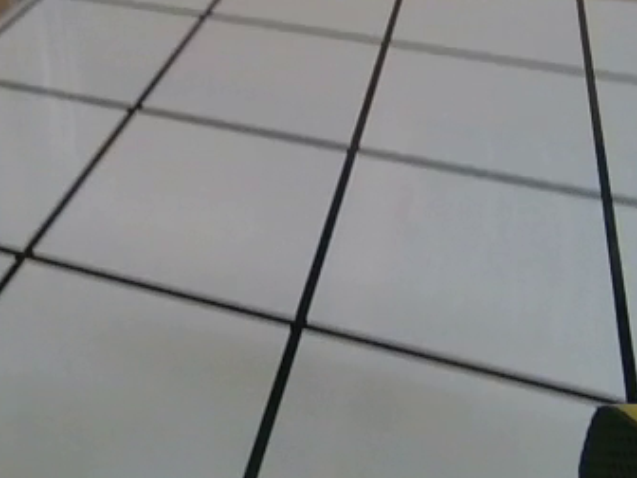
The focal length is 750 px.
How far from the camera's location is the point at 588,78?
1.245 ft

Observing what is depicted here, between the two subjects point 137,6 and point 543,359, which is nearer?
point 543,359

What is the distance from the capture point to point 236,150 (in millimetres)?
314

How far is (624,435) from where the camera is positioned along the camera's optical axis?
0.093 metres

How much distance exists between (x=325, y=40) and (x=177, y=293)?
0.192m

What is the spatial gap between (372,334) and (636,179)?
0.143 meters

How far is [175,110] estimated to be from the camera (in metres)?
0.332

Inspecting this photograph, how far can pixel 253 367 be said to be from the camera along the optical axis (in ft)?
0.763

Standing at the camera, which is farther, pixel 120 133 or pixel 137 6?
pixel 137 6

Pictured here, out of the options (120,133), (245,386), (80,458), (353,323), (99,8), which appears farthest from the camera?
(99,8)

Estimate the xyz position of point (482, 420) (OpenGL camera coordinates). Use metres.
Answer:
(0.046, -0.051, -0.227)

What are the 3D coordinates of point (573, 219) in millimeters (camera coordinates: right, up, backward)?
(95, 8, -299)

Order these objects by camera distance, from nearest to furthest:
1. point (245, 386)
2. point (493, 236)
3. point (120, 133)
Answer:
point (245, 386) < point (493, 236) < point (120, 133)

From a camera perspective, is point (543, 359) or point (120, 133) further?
point (120, 133)

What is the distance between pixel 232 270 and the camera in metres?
0.262

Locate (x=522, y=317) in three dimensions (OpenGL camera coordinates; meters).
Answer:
(0.065, -0.025, -0.259)

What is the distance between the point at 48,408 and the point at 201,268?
0.237 ft

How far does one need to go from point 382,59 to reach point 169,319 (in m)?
0.198

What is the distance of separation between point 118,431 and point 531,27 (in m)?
0.318

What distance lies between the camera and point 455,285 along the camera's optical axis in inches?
10.51

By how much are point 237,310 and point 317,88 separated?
14.5 cm

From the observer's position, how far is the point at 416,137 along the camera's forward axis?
1.085 ft

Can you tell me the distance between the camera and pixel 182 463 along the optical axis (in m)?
0.206
